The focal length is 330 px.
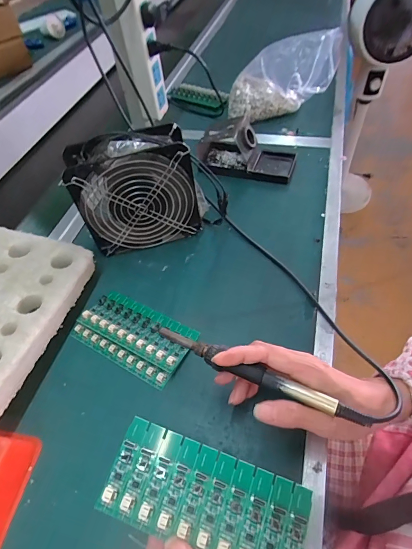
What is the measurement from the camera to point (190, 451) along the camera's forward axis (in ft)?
0.80

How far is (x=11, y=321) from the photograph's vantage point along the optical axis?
0.36m

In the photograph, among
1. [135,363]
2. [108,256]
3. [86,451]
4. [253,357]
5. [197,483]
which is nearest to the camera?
[197,483]

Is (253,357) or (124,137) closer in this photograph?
(253,357)

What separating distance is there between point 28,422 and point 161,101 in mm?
578

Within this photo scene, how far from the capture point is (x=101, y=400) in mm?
358

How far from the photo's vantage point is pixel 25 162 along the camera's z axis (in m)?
0.60

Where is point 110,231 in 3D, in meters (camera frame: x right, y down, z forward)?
(-0.129, -0.057, 0.451)

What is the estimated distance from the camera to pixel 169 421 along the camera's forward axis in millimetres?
340

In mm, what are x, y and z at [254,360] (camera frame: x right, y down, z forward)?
(41, 74, 285)

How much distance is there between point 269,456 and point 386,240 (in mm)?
1517

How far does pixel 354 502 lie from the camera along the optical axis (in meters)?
0.41

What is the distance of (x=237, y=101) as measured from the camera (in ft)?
2.20

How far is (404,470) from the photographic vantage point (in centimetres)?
39.1

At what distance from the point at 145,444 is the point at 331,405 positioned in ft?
0.48

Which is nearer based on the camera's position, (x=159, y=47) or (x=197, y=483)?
(x=197, y=483)

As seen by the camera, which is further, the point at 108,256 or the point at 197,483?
the point at 108,256

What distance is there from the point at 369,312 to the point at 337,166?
0.95m

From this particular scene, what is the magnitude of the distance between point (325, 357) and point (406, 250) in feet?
4.59

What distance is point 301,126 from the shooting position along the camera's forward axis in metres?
0.77

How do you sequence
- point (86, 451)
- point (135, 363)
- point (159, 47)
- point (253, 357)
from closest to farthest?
point (253, 357) → point (86, 451) → point (135, 363) → point (159, 47)

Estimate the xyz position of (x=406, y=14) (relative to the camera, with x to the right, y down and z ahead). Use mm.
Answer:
(612, -794, 1020)

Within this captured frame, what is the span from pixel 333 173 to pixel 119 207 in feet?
1.17
